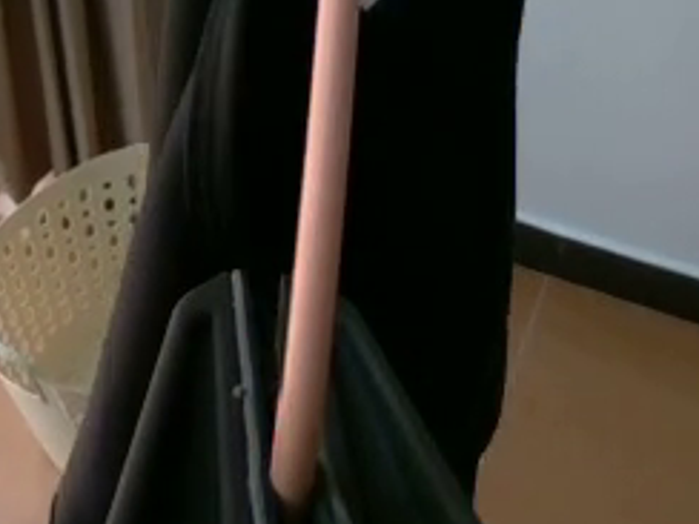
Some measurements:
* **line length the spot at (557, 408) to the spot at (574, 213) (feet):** 1
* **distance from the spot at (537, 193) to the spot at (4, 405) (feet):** 3
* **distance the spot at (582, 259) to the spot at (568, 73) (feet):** 1
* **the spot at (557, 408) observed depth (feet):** 5
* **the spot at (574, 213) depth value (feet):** 5
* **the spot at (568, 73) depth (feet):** 4
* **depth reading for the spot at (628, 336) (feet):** 5
